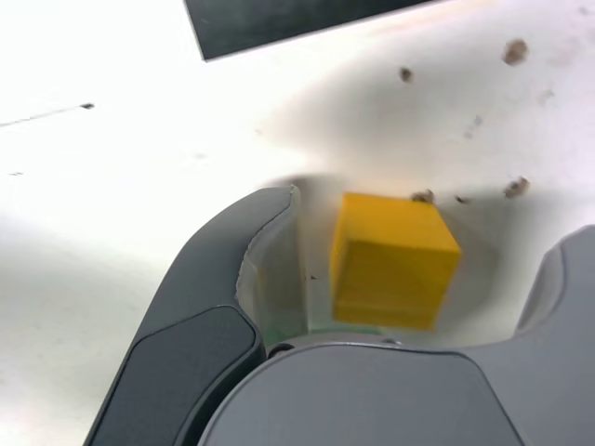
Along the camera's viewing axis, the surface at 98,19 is 5 in out.
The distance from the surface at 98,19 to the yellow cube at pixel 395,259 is 5 in.
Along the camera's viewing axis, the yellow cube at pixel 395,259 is 5 in out.
